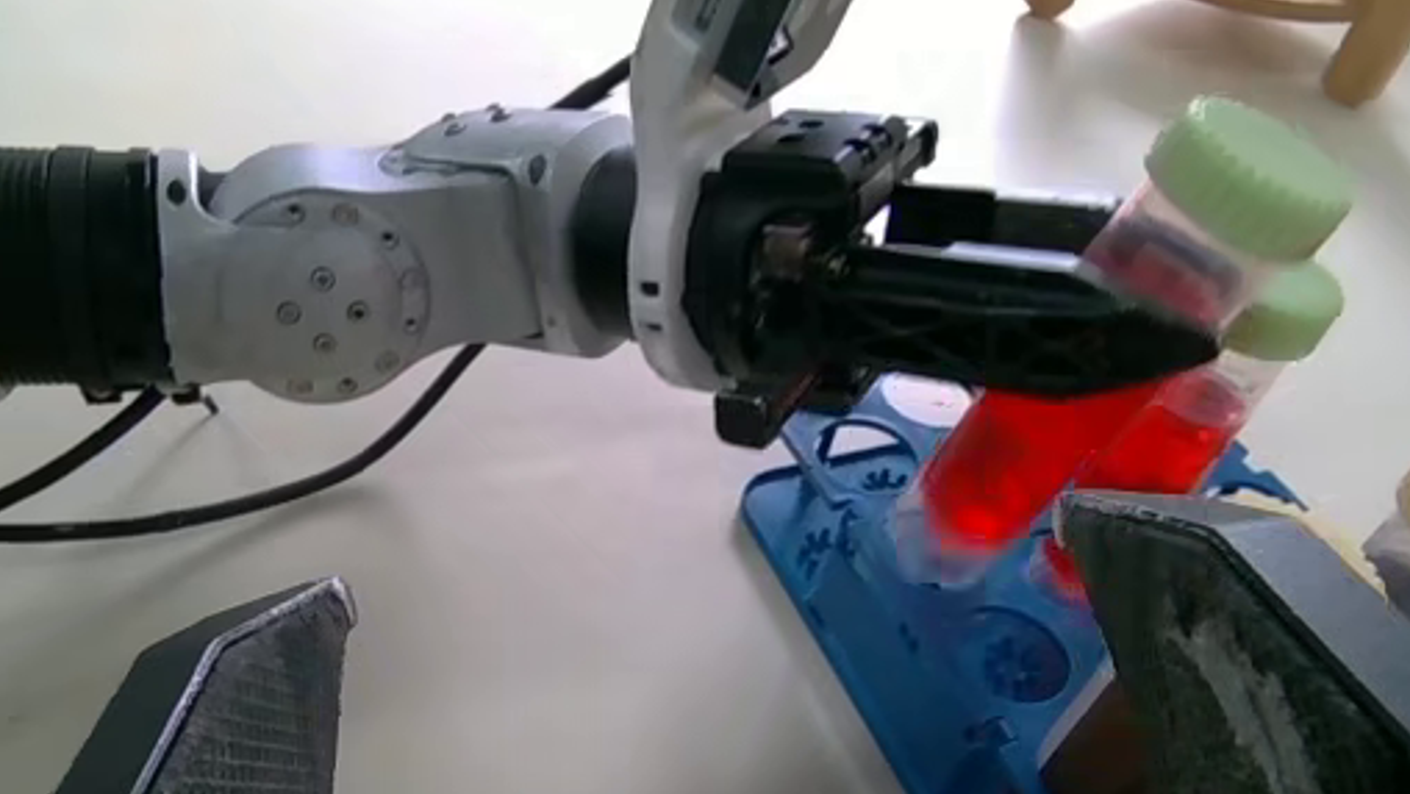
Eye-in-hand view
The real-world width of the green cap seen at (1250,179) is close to 3 cm.
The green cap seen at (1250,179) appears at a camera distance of 19 cm.
